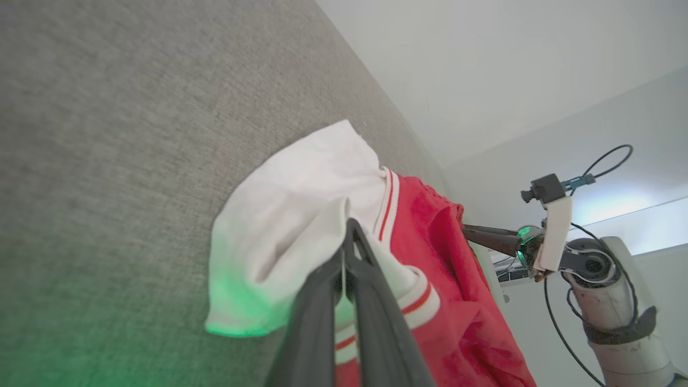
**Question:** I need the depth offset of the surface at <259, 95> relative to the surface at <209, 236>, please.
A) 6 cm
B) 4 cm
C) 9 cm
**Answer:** B

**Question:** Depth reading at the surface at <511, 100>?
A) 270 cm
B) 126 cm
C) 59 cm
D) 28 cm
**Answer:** C

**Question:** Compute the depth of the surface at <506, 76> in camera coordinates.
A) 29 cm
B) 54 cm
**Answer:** B

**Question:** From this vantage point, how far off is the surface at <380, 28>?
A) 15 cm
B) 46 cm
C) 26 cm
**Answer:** B

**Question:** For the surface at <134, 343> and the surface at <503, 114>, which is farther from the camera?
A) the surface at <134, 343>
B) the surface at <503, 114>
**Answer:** B

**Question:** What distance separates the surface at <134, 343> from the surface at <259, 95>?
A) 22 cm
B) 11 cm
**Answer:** B

